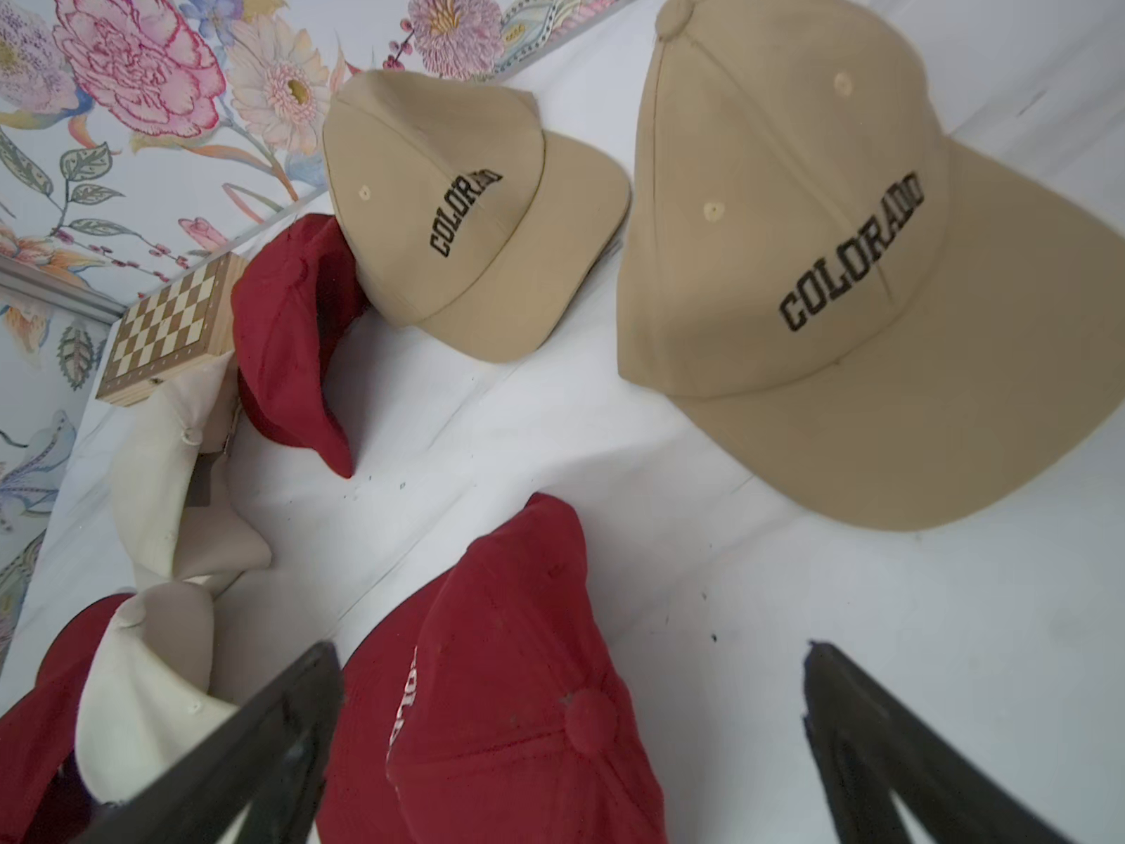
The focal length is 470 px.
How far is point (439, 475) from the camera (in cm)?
33.2
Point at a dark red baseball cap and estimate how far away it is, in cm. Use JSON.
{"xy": [498, 745], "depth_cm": 15.0}
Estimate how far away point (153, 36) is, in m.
0.429
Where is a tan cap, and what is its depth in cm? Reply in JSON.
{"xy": [897, 323], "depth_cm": 20.5}
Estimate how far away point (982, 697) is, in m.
0.177
